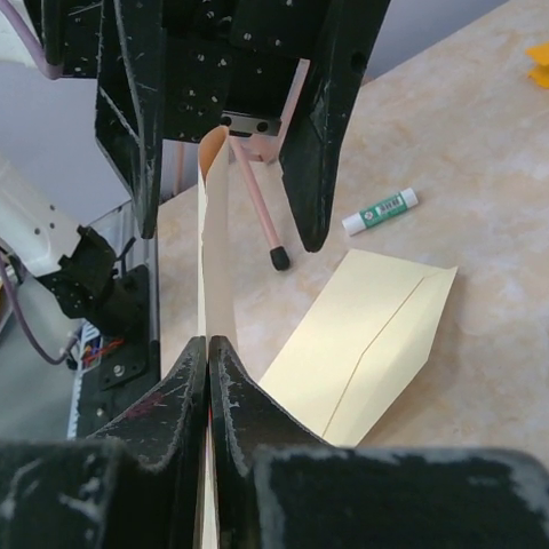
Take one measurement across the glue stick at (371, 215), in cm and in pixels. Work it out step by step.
True size ≈ 7.9 cm
Opposite edges: (346, 228), (415, 195)
Apparent size = √((415 - 346)² + (228 - 195)²) = 76 px
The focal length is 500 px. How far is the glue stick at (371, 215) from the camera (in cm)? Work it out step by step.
Depth = focal length × true size / apparent size = 500 × 7.9 / 76 = 52.0 cm
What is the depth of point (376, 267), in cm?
50.9
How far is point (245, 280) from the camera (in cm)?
60.2
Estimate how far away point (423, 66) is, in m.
0.688
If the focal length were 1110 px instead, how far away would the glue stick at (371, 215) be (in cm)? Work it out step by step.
Depth = focal length × true size / apparent size = 1110 × 7.9 / 76 = 115.4 cm
